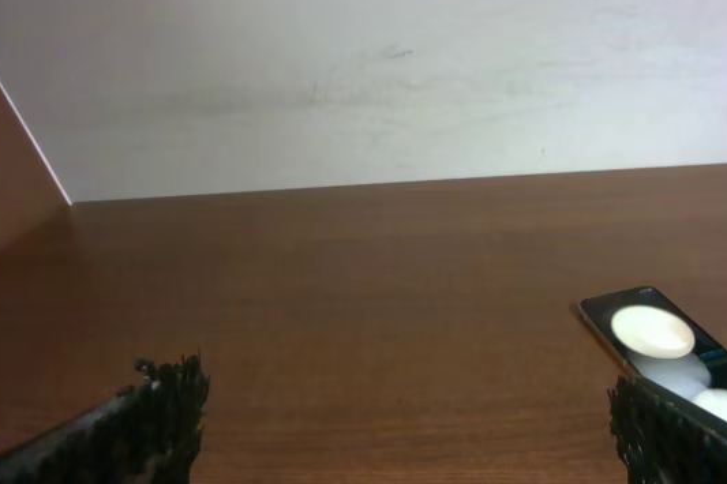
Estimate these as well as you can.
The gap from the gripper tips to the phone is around 11.1 inches.
